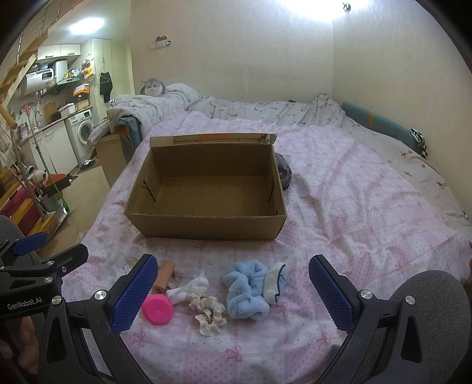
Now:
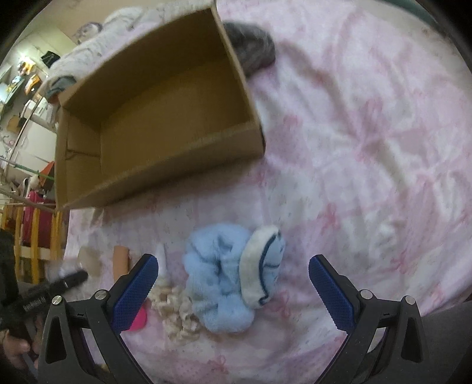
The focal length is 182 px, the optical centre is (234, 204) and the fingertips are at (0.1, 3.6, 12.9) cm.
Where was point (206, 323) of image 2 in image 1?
[241, 309]
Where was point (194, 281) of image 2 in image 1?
[240, 280]
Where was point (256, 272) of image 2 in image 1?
[276, 278]
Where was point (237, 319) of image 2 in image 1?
[261, 307]
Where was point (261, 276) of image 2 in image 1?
[278, 281]
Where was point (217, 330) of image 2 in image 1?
[248, 312]
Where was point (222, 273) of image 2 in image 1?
[253, 284]
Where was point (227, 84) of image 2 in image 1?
[261, 193]
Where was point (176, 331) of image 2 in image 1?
[206, 324]
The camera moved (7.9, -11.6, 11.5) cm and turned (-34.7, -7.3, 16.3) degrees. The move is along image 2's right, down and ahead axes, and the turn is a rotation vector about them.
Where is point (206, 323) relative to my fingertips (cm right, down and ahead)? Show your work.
In image 1: (241, 309)
Lens distortion: noticeable, but triangulation still works here
Corrected for the turn = (241, 309) rotated by (34.7, 7.3, -16.3) degrees = (274, 182)
Disparity in y = 182 - 323 = -141 px
Pixels from centre = 182 - 204 = -22 px
Depth = (focal length * move down - pixels from centre * move ahead) / disparity = (182 * (-11.6) - (-22) * 11.5) / (-141) = (-2111.2 - (-253)) / (-141) = -1858.2 / (-141) = 13.2 cm
Right of the camera ~ -2.4 cm
Down from the camera ~ 10.3 cm
Offset = (right, down, depth) - fingertips = (-2.4, 10.3, 13.2) - (0.1, 3.6, 12.9) = (-2.5, 6.7, 0.3) cm
Would closing now pinch that exact spot? no
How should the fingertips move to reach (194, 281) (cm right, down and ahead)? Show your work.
In image 1: (240, 280)
Lens distortion: small
Corrected for the turn = (240, 280) rotated by (34.7, 7.3, -16.3) degrees = (268, 159)
Disparity in y = 159 - 281 = -122 px
Pixels from centre = 159 - 204 = -45 px
Depth = (focal length * move down - pixels from centre * move ahead) / disparity = (182 * (-11.6) - (-45) * 11.5) / (-122) = (-2111.2 - (-517.5)) / (-122) = -1593.7 / (-122) = 13.1 cm
Right of the camera ~ -3.1 cm
Down from the camera ~ 5.9 cm
Offset = (right, down, depth) - fingertips = (-3.1, 5.9, 13.1) - (0.1, 3.6, 12.9) = (-3.2, 2.3, 0.2) cm
Would closing now pinch that exact spot? no
